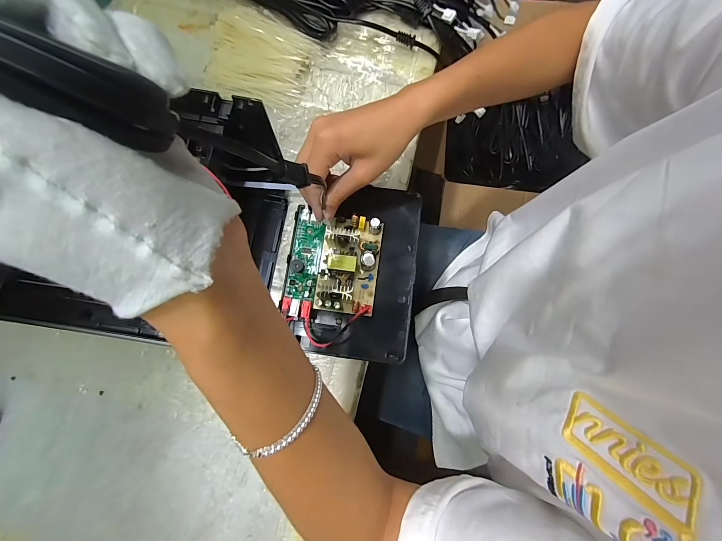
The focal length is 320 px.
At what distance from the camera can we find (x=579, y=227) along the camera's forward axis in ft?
0.866

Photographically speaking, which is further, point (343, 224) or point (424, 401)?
point (424, 401)

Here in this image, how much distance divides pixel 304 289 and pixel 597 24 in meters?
0.365

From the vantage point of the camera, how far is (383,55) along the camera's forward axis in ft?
1.348

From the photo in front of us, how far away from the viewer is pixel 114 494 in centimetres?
31.5

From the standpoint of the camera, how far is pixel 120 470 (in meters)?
0.321

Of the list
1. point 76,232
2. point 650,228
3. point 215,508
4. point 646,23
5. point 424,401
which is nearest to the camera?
point 76,232

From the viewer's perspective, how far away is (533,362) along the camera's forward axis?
246mm

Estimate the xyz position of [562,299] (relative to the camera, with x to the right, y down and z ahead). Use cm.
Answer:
(16.8, 2.4, 27.0)

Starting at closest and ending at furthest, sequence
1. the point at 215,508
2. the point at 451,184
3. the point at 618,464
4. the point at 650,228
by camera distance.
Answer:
the point at 618,464, the point at 650,228, the point at 215,508, the point at 451,184

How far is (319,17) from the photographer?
15.62 inches

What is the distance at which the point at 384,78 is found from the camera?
0.405m

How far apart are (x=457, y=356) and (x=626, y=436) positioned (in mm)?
264

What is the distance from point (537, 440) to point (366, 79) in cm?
41.3

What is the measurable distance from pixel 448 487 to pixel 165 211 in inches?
9.90

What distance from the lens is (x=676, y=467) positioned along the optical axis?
165 millimetres

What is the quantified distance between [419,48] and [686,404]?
436 millimetres

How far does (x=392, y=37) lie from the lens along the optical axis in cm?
40.9

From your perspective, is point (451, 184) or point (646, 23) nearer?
point (646, 23)

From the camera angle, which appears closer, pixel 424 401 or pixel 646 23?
pixel 646 23

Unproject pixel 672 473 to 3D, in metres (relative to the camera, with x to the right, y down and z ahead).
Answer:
(0.158, 0.103, 0.165)

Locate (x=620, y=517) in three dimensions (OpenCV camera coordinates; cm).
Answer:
(13.0, 12.4, 16.2)

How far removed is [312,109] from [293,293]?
23.2cm
